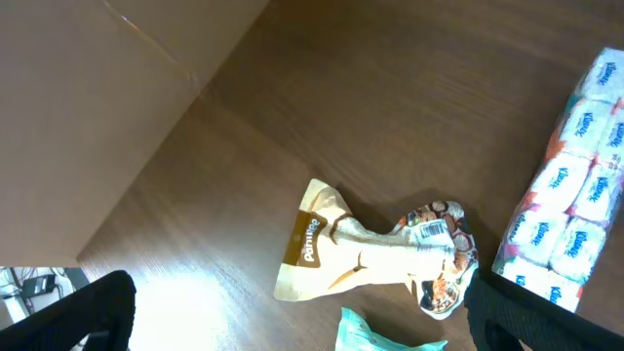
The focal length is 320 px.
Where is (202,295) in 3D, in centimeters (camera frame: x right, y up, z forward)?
(-15.9, -17.2, 45.5)

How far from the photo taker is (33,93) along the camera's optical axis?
396 millimetres

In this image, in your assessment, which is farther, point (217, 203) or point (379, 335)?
point (217, 203)

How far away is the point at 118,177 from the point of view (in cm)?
54.8

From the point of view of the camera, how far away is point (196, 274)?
0.469m

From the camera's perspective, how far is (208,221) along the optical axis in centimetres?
48.8

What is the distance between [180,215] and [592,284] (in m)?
0.529

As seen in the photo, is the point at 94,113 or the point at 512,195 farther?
the point at 94,113

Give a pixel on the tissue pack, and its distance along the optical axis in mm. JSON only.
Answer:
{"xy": [571, 204], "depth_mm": 275}

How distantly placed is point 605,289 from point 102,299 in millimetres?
409

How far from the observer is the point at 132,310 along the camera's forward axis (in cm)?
8.3

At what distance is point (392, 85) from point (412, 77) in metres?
0.029

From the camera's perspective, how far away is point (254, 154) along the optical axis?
0.493 meters

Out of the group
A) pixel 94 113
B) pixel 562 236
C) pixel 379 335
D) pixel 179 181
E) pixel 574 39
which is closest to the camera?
pixel 562 236

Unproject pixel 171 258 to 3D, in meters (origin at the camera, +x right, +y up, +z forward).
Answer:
(-0.221, -0.129, 0.494)

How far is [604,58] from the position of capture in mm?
292

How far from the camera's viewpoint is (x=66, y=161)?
469 mm

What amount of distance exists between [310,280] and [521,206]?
0.771 feet

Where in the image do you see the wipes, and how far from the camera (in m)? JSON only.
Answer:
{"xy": [375, 335], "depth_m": 0.338}
